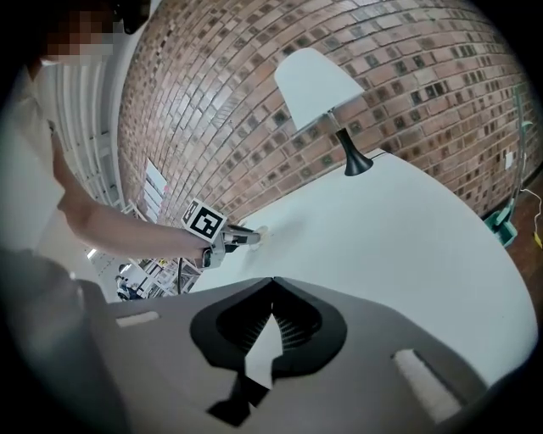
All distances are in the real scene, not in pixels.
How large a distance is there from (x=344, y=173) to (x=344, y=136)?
127 mm

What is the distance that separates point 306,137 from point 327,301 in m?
0.52

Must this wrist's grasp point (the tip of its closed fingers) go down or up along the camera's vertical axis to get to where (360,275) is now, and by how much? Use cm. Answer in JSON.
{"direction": "down", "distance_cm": 2.5}

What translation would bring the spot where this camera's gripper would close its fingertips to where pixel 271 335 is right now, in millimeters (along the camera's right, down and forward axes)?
(5, 120, 40)

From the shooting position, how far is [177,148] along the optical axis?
0.64m

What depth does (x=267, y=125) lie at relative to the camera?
45.0 cm

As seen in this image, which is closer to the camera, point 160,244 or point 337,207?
point 160,244

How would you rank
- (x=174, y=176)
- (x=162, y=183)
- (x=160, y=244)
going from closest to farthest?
(x=160, y=244) < (x=174, y=176) < (x=162, y=183)

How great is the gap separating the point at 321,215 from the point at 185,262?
235.3 centimetres

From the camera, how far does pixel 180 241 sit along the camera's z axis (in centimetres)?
22.9

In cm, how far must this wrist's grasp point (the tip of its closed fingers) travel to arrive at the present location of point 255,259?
24.8

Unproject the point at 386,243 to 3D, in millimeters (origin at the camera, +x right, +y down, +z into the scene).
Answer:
(160, 39, 145)

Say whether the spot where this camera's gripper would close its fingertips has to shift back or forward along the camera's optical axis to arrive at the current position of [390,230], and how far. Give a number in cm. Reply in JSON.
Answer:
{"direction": "forward", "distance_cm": 4.7}

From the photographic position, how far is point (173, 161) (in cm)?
70.7

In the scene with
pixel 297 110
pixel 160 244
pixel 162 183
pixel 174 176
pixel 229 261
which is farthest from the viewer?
pixel 162 183

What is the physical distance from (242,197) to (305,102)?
559mm

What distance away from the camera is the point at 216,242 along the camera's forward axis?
26.7 centimetres

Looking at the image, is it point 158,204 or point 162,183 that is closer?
point 162,183

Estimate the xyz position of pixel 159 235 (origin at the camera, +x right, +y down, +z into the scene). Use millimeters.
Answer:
(-224, 37, 202)

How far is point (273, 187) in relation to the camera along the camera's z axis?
24.29 inches

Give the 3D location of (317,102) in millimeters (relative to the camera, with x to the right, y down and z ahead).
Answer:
(101, -259, 225)

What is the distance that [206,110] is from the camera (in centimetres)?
46.3

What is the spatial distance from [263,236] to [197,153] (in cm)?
62.7

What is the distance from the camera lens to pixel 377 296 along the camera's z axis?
10.8cm

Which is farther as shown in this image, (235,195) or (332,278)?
(235,195)

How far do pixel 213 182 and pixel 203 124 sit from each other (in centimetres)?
32.8

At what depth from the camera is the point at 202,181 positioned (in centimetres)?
73.7
